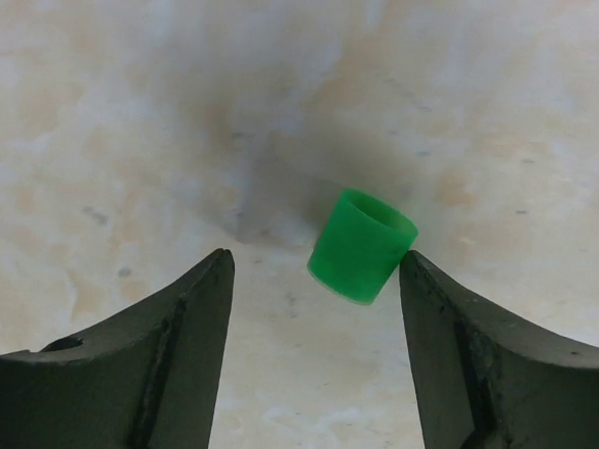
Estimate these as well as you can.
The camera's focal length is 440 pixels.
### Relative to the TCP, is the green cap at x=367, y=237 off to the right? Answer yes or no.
yes

